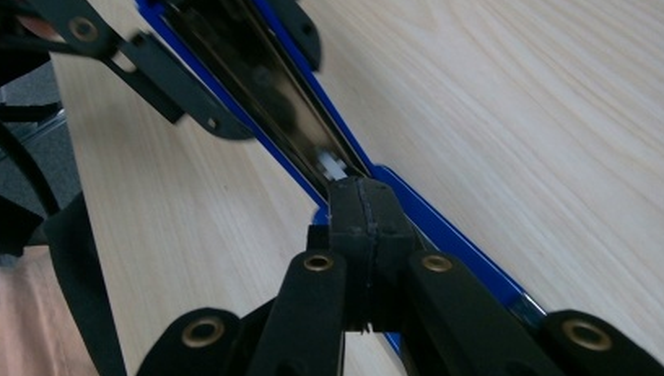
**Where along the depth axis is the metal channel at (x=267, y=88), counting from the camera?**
3.9 in

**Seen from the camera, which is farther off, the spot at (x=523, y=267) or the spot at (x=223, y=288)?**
the spot at (x=223, y=288)

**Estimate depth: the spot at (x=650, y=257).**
5.7 in

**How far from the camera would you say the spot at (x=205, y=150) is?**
8.4 in

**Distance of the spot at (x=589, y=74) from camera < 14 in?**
yes

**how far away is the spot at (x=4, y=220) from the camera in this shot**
13.3 in

